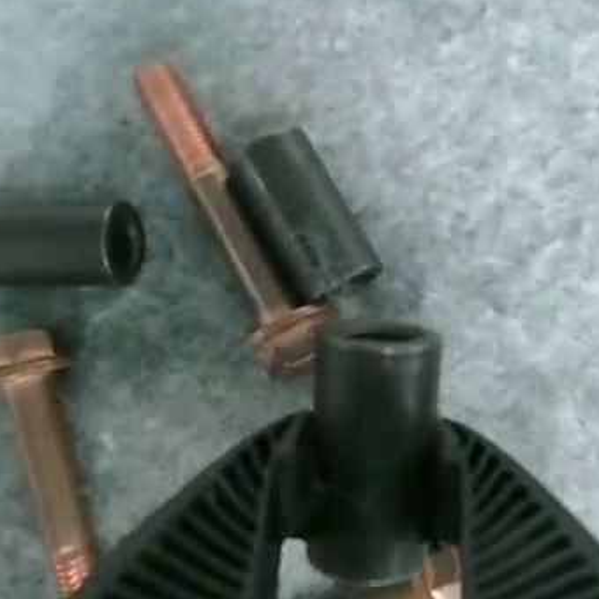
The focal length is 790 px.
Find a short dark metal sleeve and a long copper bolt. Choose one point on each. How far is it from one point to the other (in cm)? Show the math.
Short dark metal sleeve: at (36, 245), depth ≈ 16.0 cm
Long copper bolt: at (20, 362), depth ≈ 15.9 cm
Gap in the image plane ≈ 2.3 cm
Depth gap = 16.0 - 15.9 = 0.1 cm
Straight-line distance = √(gap in the image plane² + depth gap²) = √(2.3² + 0.1²) = 2.3 cm
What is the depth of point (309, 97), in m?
0.173
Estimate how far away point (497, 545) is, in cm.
9.3
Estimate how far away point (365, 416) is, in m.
0.106
